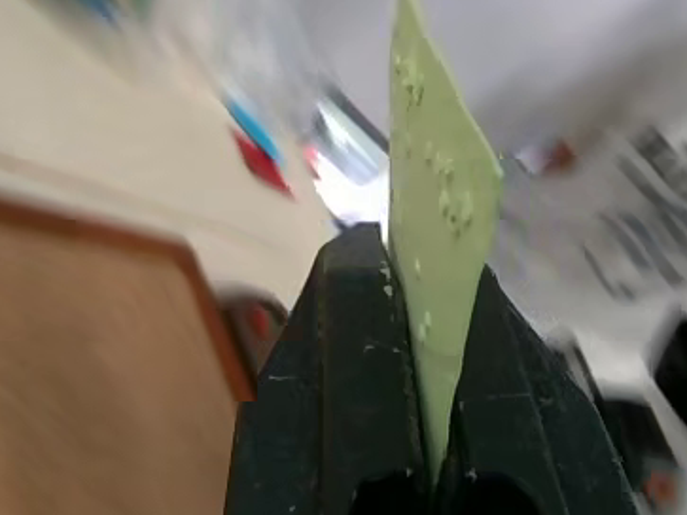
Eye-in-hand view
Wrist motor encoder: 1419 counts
How much more remote from the camera is pixel <627, 105> than pixel <320, 307> in cm? Reply in plain English.

Just about 95.7 centimetres.

What distance is there between pixel <627, 105> and the spot at <441, 161> in cm? Reply in plain English.

105.7 centimetres

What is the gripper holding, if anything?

A thin, flat yellow-green piece

which of the spot at <441, 161> and pixel <286, 21> does the camera see from farther away
Reply in plain English.

The farther one is pixel <286, 21>.

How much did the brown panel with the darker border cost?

The photo can't show what the panel cost, so I can't tell.

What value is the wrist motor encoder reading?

The wrist motor encoder reads 1419 counts.

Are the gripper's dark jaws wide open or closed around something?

Closed around something

depth from camera for pixel <449, 457>
(in cm) Reply in plain English.

Depth: 6.4 centimetres.

